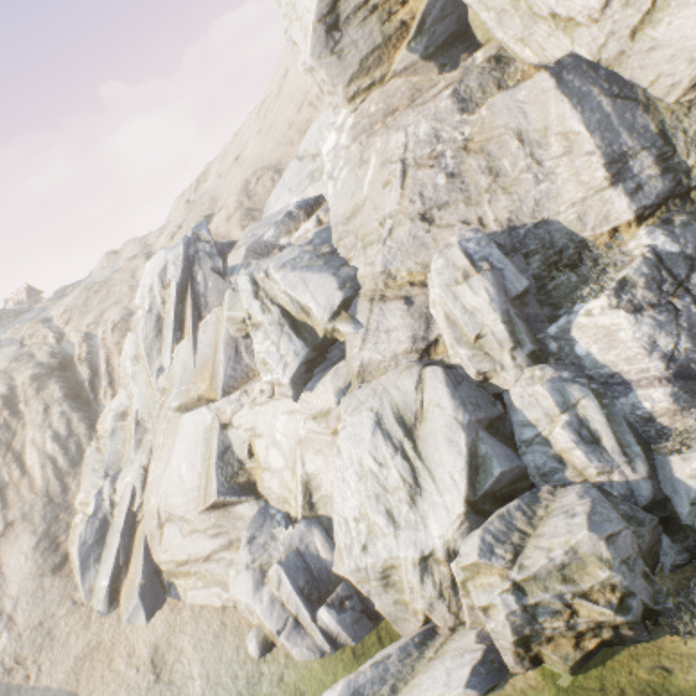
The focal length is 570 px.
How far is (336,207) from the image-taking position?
22.0 metres

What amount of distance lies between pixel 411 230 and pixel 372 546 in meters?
9.73

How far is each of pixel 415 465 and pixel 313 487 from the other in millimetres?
4483

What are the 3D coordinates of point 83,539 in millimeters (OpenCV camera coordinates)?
(-11687, 8417, 23698)

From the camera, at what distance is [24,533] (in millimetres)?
25797

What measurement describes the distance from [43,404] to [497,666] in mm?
30043

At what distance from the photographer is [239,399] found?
21207 mm

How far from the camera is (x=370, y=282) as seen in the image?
19.2 metres

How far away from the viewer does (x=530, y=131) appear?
56.6 ft

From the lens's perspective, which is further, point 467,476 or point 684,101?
point 684,101

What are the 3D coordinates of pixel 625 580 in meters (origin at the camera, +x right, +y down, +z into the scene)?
(4.99, 4.29, 11.17)

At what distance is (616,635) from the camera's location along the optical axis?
1141 centimetres

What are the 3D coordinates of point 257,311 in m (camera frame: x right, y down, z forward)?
(-3.40, -1.32, 20.69)

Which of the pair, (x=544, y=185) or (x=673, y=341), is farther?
(x=544, y=185)

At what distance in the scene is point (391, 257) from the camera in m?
18.8

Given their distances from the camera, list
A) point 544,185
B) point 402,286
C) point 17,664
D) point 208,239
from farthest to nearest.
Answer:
1. point 208,239
2. point 17,664
3. point 402,286
4. point 544,185

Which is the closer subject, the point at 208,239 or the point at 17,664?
the point at 17,664

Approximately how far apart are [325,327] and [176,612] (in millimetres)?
11434

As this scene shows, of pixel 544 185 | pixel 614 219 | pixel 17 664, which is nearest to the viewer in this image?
pixel 614 219

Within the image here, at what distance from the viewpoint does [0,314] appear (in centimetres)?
6511

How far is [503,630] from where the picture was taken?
11654 mm

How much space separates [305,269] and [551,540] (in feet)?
39.5

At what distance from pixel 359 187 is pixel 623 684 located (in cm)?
1638
